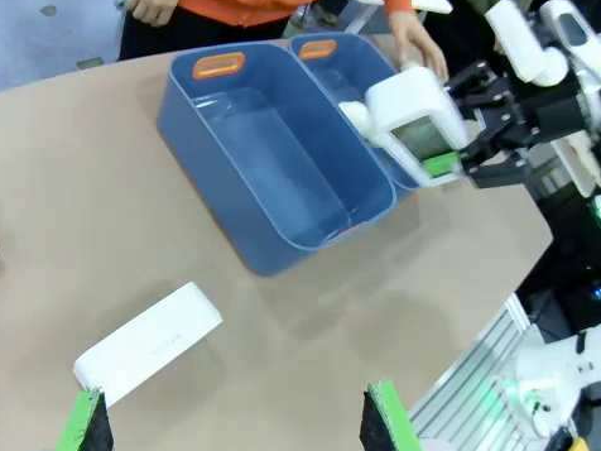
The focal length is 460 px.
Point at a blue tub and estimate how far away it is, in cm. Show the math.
Position in the image: (283, 173)
Endpoints: (204, 49), (330, 243)
Size in pixels = sqrt((330 - 204)**2 + (243 - 49)**2) = 231 px
Real size ~ 29.6 cm
Depth = focal length * real size / size in pixels = 460 * 29.6 / 231 = 58.9 cm
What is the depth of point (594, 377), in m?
0.70
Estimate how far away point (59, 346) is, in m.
0.42
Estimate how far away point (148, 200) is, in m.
0.51
